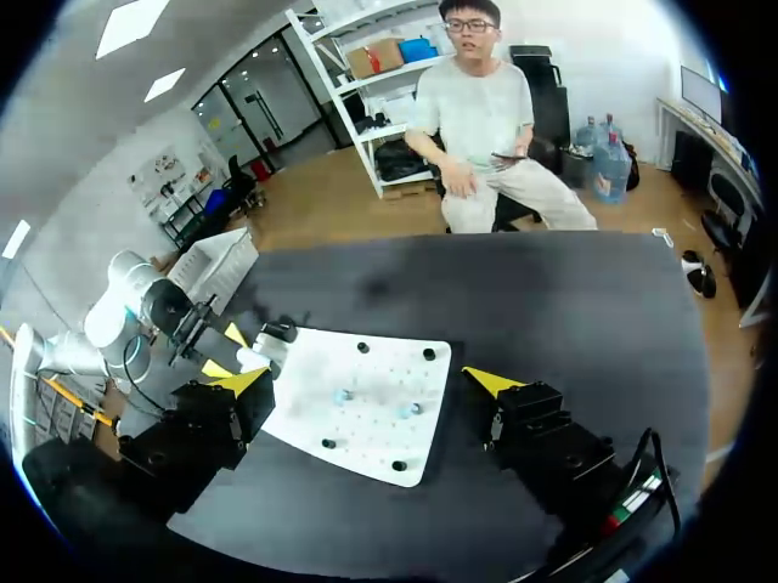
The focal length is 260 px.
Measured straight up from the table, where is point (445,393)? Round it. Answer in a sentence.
Its height is 0 in.
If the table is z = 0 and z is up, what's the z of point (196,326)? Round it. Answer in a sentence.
It's 4 in up.
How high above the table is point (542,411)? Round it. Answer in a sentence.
Its height is 7 in.
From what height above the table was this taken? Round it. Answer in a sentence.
It's 10 in up.
